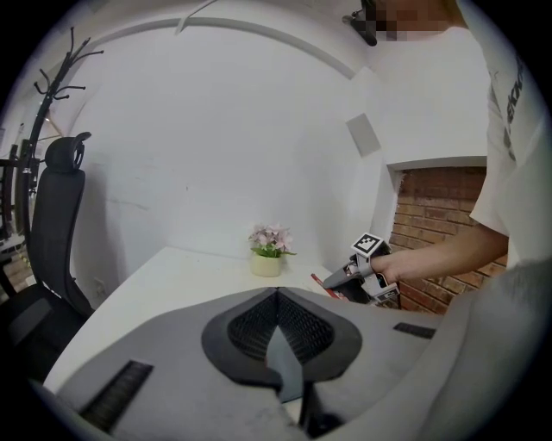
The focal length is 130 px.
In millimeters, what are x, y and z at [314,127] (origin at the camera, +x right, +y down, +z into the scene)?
(199, -501, 599)

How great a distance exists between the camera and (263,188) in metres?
0.57

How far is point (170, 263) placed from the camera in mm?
363

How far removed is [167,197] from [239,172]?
0.33m

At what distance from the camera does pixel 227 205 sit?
531 millimetres

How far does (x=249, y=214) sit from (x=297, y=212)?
23.3 centimetres

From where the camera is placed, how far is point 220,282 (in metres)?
0.36

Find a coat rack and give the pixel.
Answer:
(40, 117)

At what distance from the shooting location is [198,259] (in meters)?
0.46

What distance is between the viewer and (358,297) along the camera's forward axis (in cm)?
25.7

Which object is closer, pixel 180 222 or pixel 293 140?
pixel 180 222

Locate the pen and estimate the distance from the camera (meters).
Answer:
(324,285), 0.315 meters

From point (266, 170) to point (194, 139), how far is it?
34.6cm

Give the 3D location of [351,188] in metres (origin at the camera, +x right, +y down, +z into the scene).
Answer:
(0.451, -0.200, 0.719)

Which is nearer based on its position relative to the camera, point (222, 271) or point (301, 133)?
point (222, 271)

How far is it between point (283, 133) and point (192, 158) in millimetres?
426

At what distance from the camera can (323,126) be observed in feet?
2.01

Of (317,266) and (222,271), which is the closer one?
(222,271)

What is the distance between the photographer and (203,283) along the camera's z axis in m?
0.34
